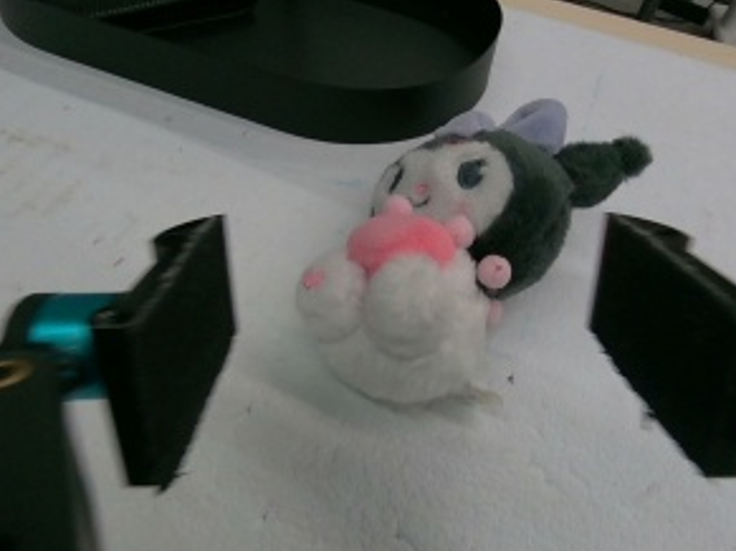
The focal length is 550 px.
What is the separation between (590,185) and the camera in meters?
0.18

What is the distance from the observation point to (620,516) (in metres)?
0.16

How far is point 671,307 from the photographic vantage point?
0.09 meters

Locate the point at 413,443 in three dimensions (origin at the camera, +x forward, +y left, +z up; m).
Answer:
(0.168, -0.014, -0.052)

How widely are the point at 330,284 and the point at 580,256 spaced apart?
11.9 cm

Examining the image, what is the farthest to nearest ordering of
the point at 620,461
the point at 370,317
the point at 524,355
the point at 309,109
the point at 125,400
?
1. the point at 309,109
2. the point at 524,355
3. the point at 620,461
4. the point at 370,317
5. the point at 125,400

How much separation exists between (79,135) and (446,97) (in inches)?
6.62

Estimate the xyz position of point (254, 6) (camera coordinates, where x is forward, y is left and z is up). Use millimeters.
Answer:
(329, 68, 161)

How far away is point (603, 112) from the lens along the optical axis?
28.4cm

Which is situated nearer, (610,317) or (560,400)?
(610,317)

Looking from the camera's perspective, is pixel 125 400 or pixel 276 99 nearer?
pixel 125 400

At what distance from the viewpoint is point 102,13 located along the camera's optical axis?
0.29m

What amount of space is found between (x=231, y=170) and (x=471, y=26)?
166 millimetres

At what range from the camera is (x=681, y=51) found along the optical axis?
0.36 metres

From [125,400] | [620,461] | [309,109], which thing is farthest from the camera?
[309,109]

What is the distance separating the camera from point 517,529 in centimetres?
15.4

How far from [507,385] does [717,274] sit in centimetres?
10.6

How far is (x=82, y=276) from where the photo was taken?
0.658ft

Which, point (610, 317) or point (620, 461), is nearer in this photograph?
point (610, 317)

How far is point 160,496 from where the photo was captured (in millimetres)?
154

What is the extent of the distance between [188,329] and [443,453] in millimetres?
103

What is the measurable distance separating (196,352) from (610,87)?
0.936 ft

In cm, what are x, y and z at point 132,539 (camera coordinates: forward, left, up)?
(14.7, 6.4, -7.2)
